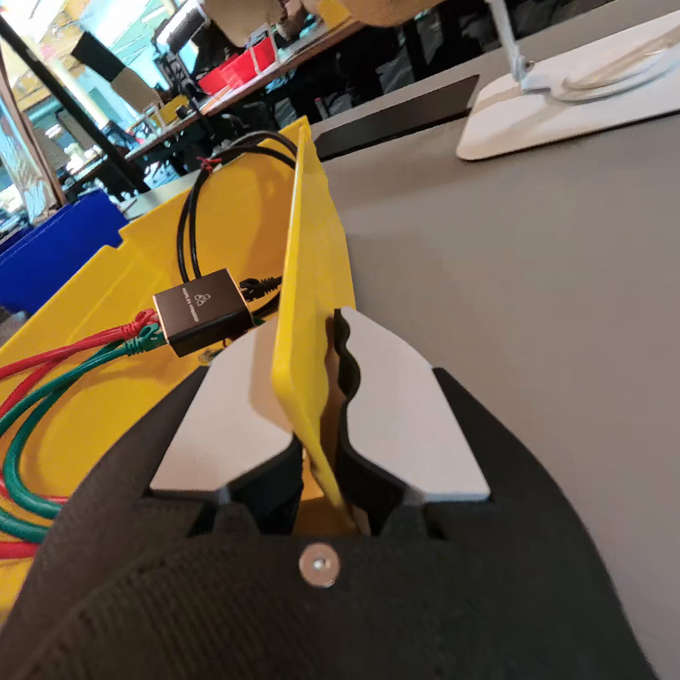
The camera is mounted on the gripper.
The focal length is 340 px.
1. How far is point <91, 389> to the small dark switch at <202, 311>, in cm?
9.5 centimeters
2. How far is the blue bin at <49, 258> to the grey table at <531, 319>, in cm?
80.4 centimeters
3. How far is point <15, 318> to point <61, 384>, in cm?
80.4 centimeters
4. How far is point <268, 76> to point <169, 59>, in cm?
62.7 centimeters
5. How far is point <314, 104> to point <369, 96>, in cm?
39.9 centimeters
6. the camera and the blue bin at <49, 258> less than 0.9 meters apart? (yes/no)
Yes
